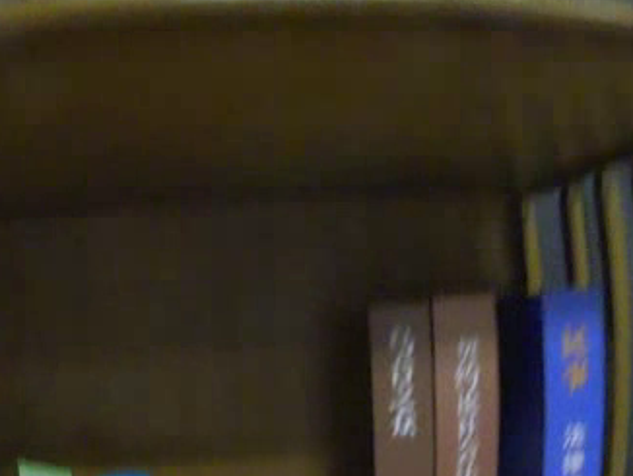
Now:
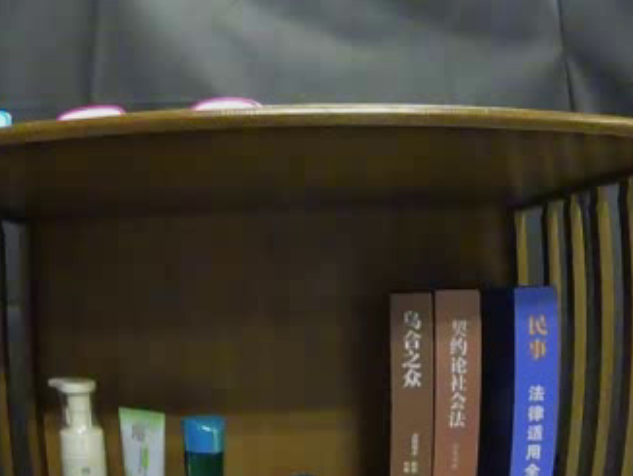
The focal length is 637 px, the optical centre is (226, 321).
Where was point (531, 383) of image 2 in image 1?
[566, 423]
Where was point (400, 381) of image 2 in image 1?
[387, 429]
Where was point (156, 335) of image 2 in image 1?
[70, 374]
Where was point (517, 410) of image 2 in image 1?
[548, 461]
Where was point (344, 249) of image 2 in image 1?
[306, 252]
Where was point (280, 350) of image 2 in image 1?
[227, 385]
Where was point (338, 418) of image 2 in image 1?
out of view
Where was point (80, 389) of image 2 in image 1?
out of view
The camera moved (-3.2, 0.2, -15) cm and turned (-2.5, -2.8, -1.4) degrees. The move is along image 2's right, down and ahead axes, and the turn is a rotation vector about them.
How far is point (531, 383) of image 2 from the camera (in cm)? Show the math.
Match in image 1: (566, 423)
Lens distortion: too large to triangulate
Depth ≈ 47.3 cm
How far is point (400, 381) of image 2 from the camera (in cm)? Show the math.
Match in image 1: (387, 429)
Lens distortion: too large to triangulate
Depth ≈ 50.1 cm
